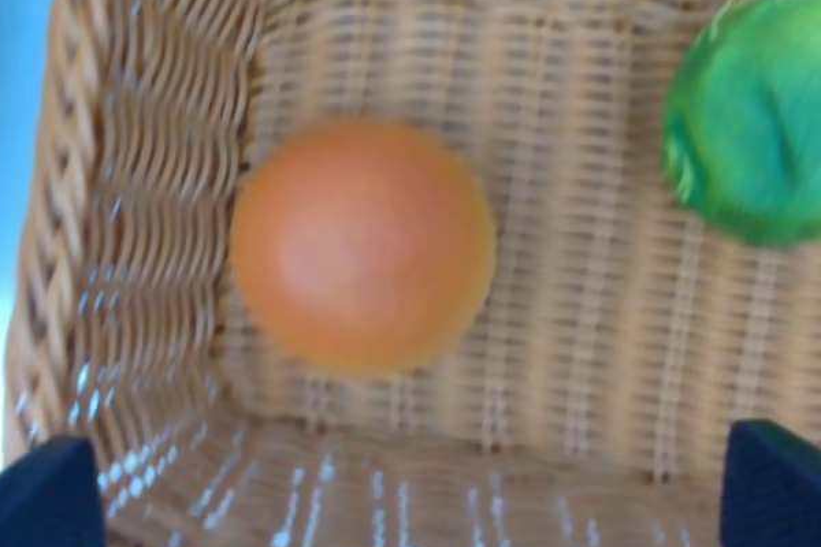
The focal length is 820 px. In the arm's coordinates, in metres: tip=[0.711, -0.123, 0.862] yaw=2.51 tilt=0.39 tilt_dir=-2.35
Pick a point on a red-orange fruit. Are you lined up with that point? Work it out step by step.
Red-orange fruit: at (363, 245)
Spot straight below the gripper: (380, 388)
Offset right in the image ≈ -0.005 m
Offset up in the image ≈ 0.034 m
Image right, in the arm's axes = (cos(yaw), sin(yaw)) = (cos(2.51), sin(2.51)) = (-0.807, 0.590)
Image up, in the arm's axes = (-sin(yaw), cos(yaw)) = (-0.590, -0.807)
Move = offset right × image right + offset up × image up = -0.005 × (-0.807, 0.590) + 0.034 × (-0.590, -0.807) = (-0.016, -0.030) m
New position = tip + move = (0.711, -0.123) + (-0.016, -0.030) = (0.695, -0.153) m
Length of the move = √((-0.016)² + (-0.030)²) = 0.034 m
Lined up (within 0.02 m)? 0.034 ≥ 0.02, so no
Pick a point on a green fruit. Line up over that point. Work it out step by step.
Green fruit: at (750, 119)
Spot straight below the gripper: (380, 388)
Offset right in the image ≈ 0.082 m
Offset up in the image ≈ 0.061 m
Image right, in the arm's axes = (cos(yaw), sin(yaw)) = (cos(2.51), sin(2.51)) = (-0.807, 0.590)
Image up, in the arm's axes = (-sin(yaw), cos(yaw)) = (-0.590, -0.807)
Move = offset right × image right + offset up × image up = 0.082 × (-0.807, 0.590) + 0.061 × (-0.590, -0.807) = (-0.102, -0.001) m
New position = tip + move = (0.711, -0.123) + (-0.102, -0.001) = (0.609, -0.124) m
Length of the move = √((-0.102)² + (-0.001)²) = 0.102 m
Lined up to begin with (within 0.02 m)? 0.102 ≥ 0.02, so no
